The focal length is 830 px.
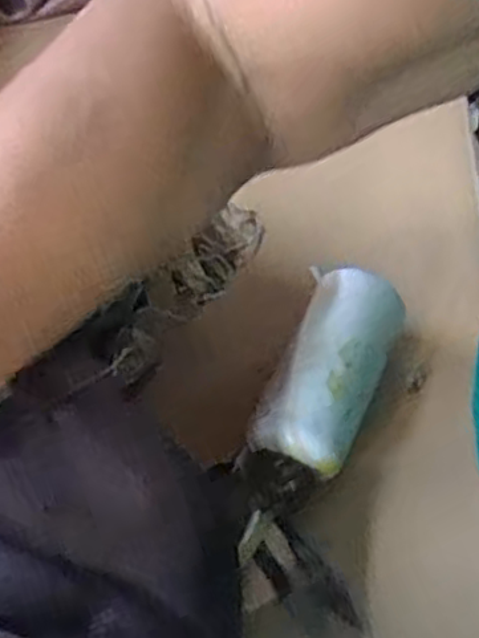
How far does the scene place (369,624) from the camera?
346mm

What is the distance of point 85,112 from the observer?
255mm

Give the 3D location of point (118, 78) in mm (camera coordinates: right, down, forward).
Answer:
(-35, -71, 258)

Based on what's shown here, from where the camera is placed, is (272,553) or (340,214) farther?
(340,214)

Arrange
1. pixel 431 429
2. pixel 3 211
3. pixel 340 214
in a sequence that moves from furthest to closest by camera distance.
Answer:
pixel 340 214
pixel 431 429
pixel 3 211

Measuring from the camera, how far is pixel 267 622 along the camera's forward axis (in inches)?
13.73

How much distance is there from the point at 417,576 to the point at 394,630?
0.084ft

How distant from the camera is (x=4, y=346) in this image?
0.838 feet

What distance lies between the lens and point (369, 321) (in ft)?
1.224

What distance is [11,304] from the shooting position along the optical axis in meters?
0.251

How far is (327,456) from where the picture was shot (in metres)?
0.359

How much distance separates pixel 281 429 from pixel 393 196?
0.163m

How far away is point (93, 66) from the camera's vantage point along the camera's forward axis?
26.0 centimetres

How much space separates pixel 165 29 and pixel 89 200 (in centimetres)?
5.7

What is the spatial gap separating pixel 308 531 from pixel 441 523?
0.060 meters

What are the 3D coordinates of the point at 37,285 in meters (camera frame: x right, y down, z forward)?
(-0.059, -0.009, 0.255)

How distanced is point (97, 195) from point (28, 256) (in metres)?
0.027

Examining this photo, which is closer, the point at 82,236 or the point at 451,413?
the point at 82,236

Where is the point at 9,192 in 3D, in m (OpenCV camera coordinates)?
(-0.064, -0.035, 0.247)

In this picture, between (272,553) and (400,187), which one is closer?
(272,553)

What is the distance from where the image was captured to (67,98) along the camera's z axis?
0.843 ft

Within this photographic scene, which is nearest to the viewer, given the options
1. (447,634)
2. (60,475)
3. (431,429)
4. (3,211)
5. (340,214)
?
(3,211)

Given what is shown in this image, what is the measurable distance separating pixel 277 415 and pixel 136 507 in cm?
8.0
